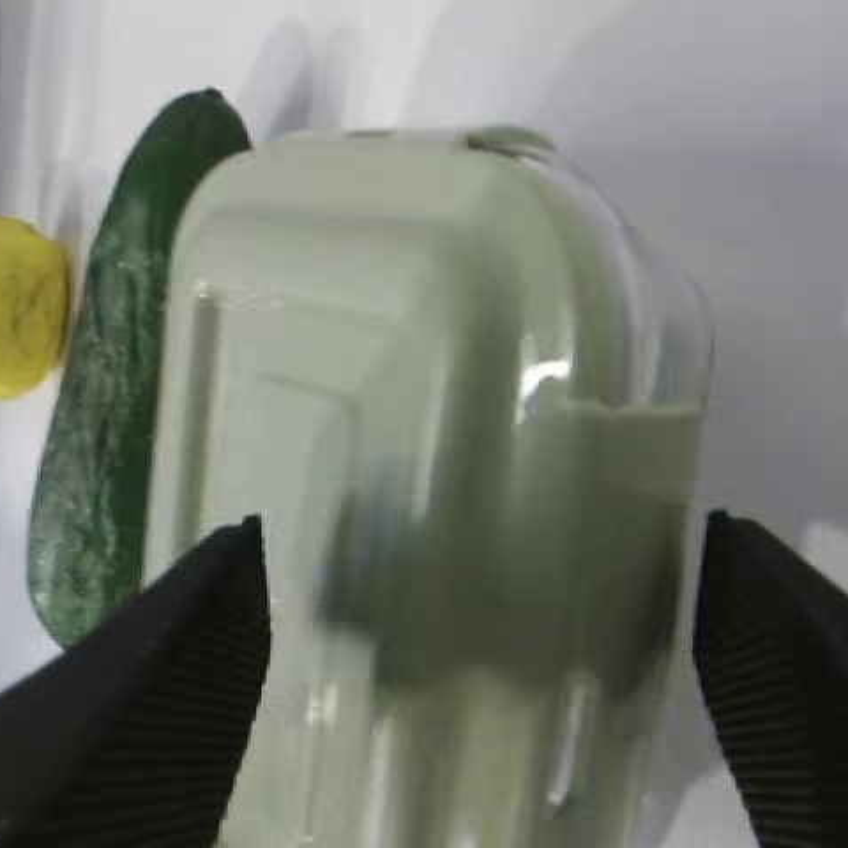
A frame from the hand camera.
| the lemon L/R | left |
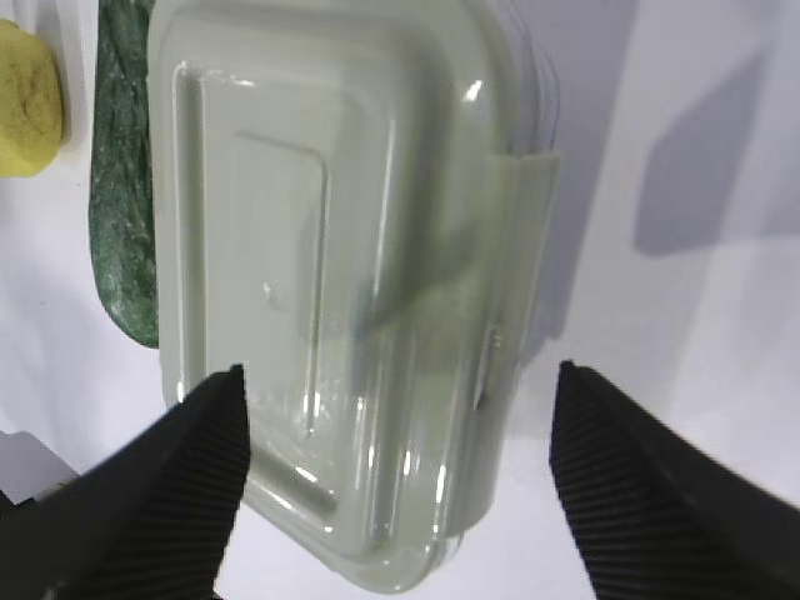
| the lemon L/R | left |
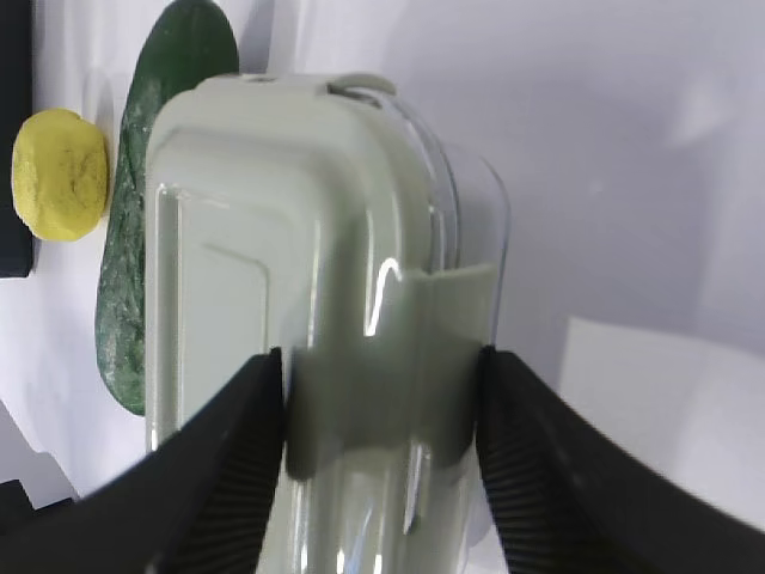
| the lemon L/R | left |
